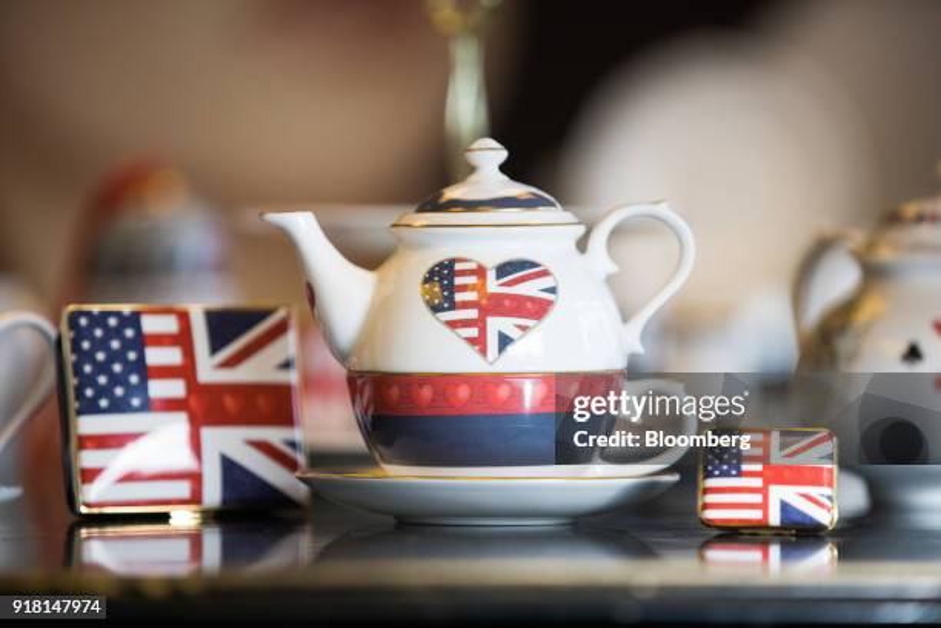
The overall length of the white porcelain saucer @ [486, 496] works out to 144 millimetres.
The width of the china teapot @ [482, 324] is 146 millimetres.
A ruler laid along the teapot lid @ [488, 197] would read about 74 millimetres.
